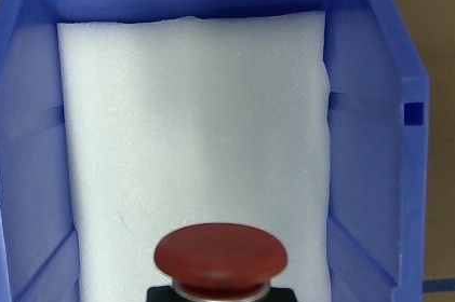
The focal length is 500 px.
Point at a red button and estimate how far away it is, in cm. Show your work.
Location: (223, 260)
Endpoints: (155, 260), (286, 260)
Apparent span = 286 - 155 = 131 px
Physical span ≈ 3.9 cm
Distance from the camera = focal length * physical span / apparent span = 500 * 3.9 / 131 = 14.9 cm
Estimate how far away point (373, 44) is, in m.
0.24
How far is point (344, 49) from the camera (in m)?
0.29
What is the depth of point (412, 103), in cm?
21.5
